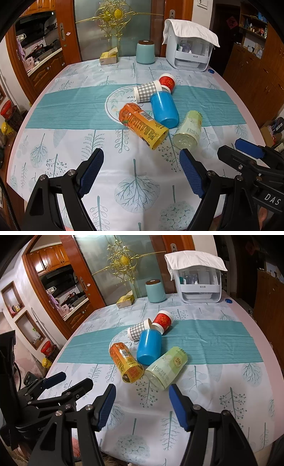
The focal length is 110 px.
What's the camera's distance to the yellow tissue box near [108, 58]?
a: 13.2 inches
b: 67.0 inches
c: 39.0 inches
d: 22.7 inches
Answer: d
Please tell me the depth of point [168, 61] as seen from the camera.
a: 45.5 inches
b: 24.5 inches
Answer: b
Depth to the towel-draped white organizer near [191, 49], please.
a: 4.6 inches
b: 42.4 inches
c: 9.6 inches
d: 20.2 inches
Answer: d
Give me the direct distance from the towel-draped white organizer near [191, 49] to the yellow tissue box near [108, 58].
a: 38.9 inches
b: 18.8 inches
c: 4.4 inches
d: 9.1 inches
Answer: b
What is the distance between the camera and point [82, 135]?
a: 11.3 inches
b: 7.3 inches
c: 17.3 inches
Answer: a
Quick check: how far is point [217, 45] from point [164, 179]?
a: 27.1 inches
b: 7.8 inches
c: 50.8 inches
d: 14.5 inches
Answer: a
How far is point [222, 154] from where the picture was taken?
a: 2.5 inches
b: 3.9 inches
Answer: b
